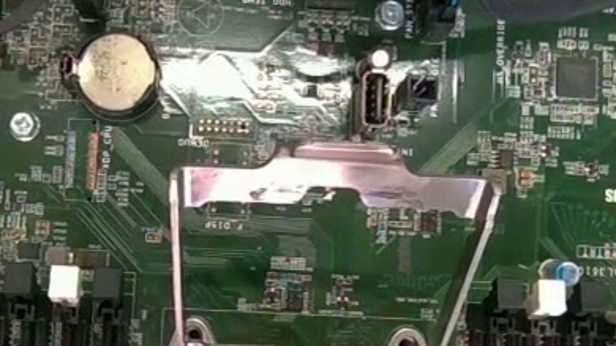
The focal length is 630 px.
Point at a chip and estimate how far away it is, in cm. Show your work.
Pixel: (574, 71)
Opposite edges: (555, 78), (597, 78)
Span in the image = 597 - 555 = 42 px
Physical span ~ 1.2 cm
Distance = focal length * physical span / span in the image = 630 * 1.2 / 42 = 18.0 cm
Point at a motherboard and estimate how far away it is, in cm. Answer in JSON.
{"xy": [588, 286], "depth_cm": 15.0}
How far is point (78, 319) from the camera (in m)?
0.156
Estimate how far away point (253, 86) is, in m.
0.166
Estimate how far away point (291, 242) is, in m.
0.165
